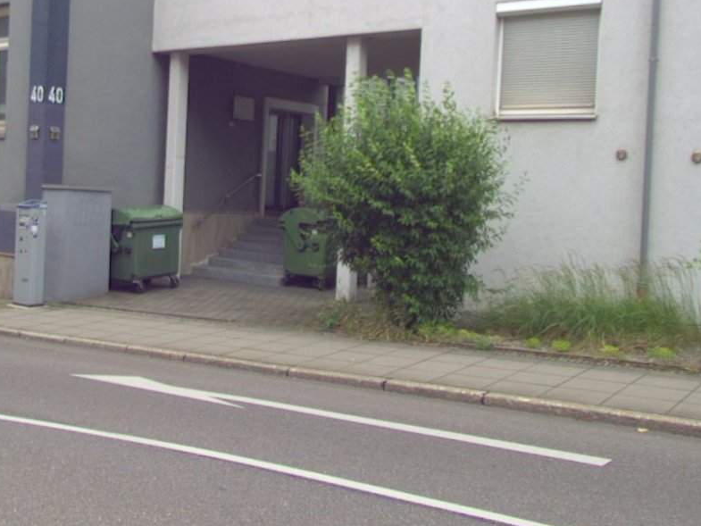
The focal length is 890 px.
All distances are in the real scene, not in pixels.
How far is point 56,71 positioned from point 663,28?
9.07 metres

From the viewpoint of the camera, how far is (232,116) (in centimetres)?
1864

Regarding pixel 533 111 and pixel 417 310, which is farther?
pixel 533 111

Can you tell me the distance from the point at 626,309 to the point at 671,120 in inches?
108

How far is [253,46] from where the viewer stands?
15.6 m

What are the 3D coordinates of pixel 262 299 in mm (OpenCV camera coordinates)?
(-1481, 587, 14807)

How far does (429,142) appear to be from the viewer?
11.0m

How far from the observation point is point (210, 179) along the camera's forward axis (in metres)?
18.2

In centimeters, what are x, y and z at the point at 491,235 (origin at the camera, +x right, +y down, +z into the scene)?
(163, -34, 1122)

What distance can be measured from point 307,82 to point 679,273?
11.2 m

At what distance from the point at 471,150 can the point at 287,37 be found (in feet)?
16.7

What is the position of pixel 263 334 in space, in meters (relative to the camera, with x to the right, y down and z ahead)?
(-1.10, 0.88, 11.35)

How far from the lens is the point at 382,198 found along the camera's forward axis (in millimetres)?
10804

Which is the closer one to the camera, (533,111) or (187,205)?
(533,111)

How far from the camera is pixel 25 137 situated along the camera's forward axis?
14.6 metres

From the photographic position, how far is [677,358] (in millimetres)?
9757

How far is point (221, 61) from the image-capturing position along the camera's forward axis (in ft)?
59.9

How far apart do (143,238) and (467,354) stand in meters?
6.71

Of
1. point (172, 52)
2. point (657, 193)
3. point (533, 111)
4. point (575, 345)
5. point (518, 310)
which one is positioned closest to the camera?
point (575, 345)

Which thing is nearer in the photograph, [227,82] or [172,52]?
[172,52]

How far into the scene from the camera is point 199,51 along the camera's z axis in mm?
16182

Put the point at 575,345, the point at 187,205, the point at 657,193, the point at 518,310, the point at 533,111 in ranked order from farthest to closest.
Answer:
the point at 187,205
the point at 533,111
the point at 657,193
the point at 518,310
the point at 575,345

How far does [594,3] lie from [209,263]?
29.7 feet
